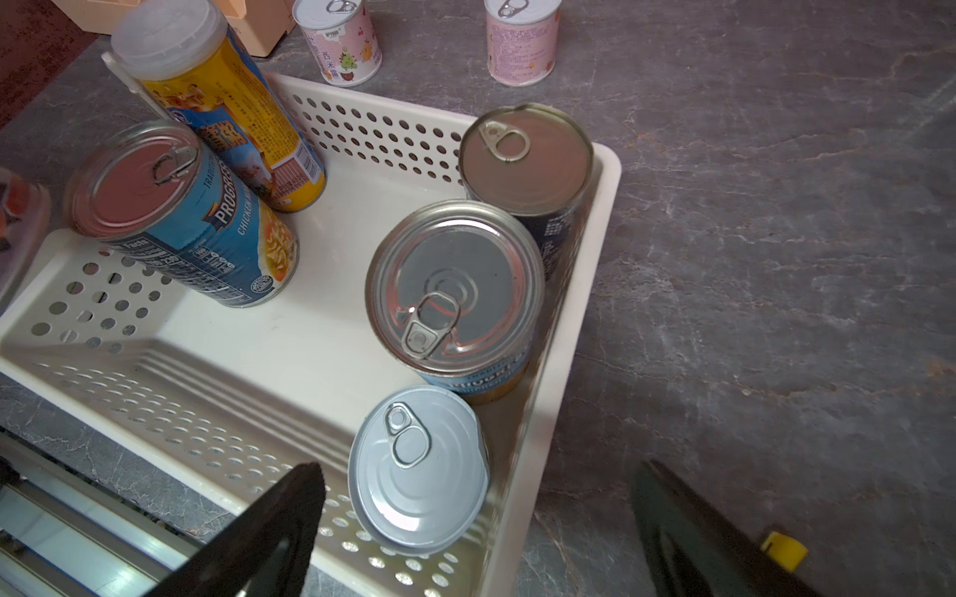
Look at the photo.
Question: The pink can seen at (523, 21) sits on which side of the fingers, left or right?
Answer: Right.

Question: The brown-topped can seen at (154, 195) sits on which side of the fingers, left or right?
Answer: Left.

Question: Need to align with the silver-topped can seen at (456, 270): what's my horizontal and vertical correction?
Answer: Left 0.9 cm and up 2.3 cm.

Question: How far must the jaws travel forward to reach the level of the brown-topped can seen at (154, 195)?
Answer: 14.5 cm.

Question: Tool tip moves 43 cm along its heading. Still short of the pink can seen at (523, 21) afterwards? Reply YES or NO.
Answer: NO.

